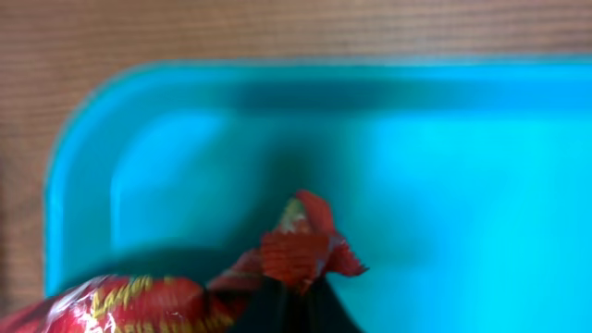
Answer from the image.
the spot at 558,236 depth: 102 millimeters
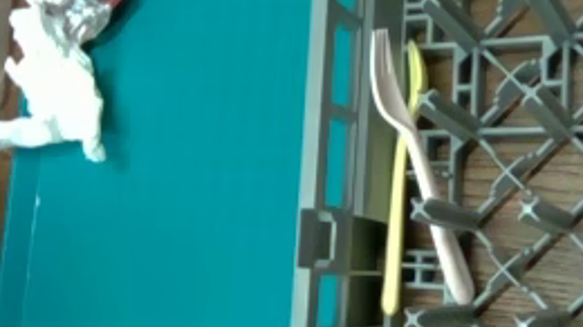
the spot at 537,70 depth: 398 millimeters
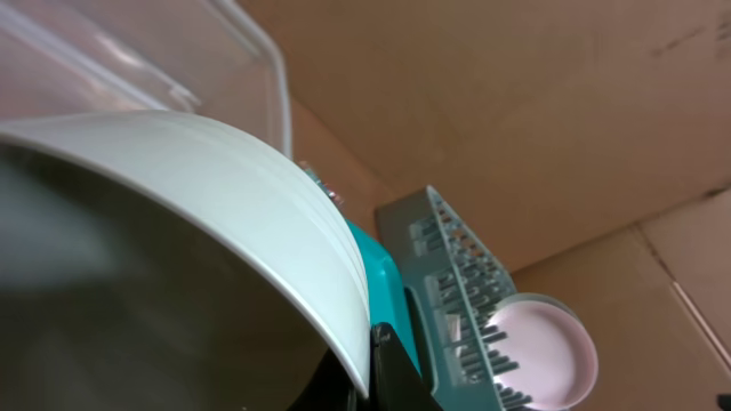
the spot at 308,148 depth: 554 millimeters
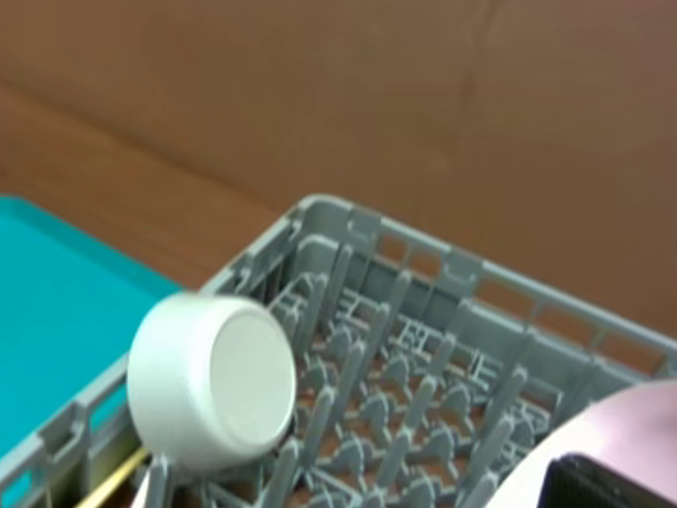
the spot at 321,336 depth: 561 millimeters
